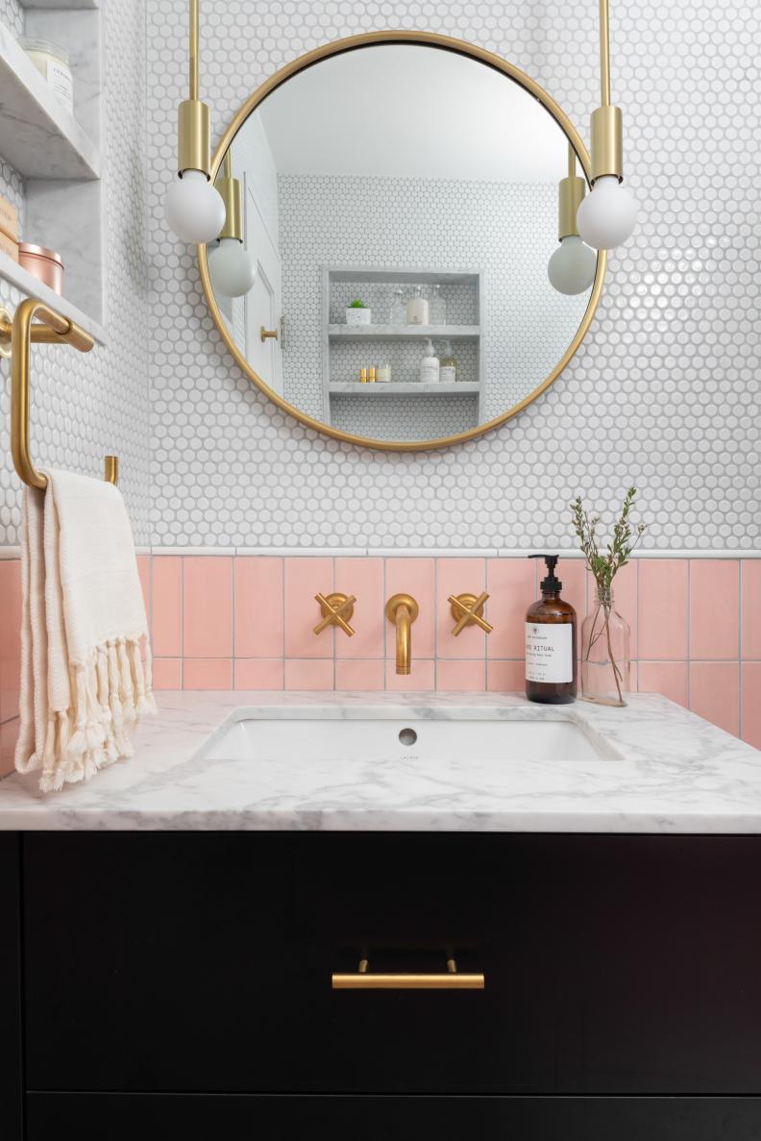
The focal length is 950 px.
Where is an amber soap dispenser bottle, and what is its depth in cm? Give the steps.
Pixel: (550, 642)
Edge pixels: (549, 555), (552, 704)
Apparent size = √((552 - 549)² + (704 - 555)²) = 149 px
Physical size ≈ 21.2 cm
Distance = focal length · physical size / apparent size = 950 · 21.2 / 149 = 135.2 cm
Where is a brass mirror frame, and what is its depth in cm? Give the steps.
Pixel: (461, 52)
Edge pixels: (400, 449), (403, 31)
Apparent size = √((403 - 400)² + (449 - 31)²) = 418 px
Physical size ≈ 63.6 cm
Distance = focal length · physical size / apparent size = 950 · 63.6 / 418 = 144.5 cm
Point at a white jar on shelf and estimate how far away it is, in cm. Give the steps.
Pixel: (52, 67)
Edge pixels: (28, 36), (73, 113)
Apparent size = √((73 - 28)² + (113 - 36)²) = 89 px
Physical size ≈ 11.0 cm
Distance = focal length · physical size / apparent size = 950 · 11.0 / 89 = 117.4 cm
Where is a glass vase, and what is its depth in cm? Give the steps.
Pixel: (604, 653)
Edge pixels: (603, 587), (606, 704)
Apparent size = √((606 - 603)² + (704 - 587)²) = 117 px
Physical size ≈ 16.8 cm
Distance = focal length · physical size / apparent size = 950 · 16.8 / 117 = 136.4 cm
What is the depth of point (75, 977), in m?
0.915
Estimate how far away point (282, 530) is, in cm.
148.6
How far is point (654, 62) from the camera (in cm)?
146.1
